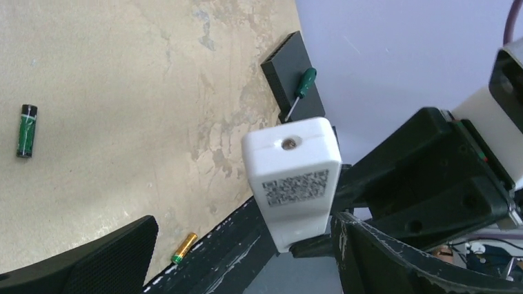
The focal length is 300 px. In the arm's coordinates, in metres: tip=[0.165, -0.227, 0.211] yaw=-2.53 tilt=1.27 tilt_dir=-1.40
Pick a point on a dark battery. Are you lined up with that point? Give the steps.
Dark battery: at (27, 110)
Going straight down, the gripper lands at: (247, 216)
Offset right in the image: about -0.046 m
Offset up in the image: about 0.086 m
Image right, in the arm's axes = (cos(yaw), sin(yaw)) = (cos(-2.53), sin(-2.53)) = (-0.819, -0.574)
Image up, in the arm's axes = (-sin(yaw), cos(yaw)) = (0.574, -0.819)
Move = offset right * image right + offset up * image up = -0.046 * (-0.819, -0.574) + 0.086 * (0.574, -0.819) = (0.087, -0.044) m
Goal = tip + move = (0.165, -0.227) + (0.087, -0.044) = (0.252, -0.271) m
Length of the move = sqrt(0.087^2 + (-0.044)^2) = 0.097 m
Lined up (within 0.02 m)? 0.097 >= 0.02, so no
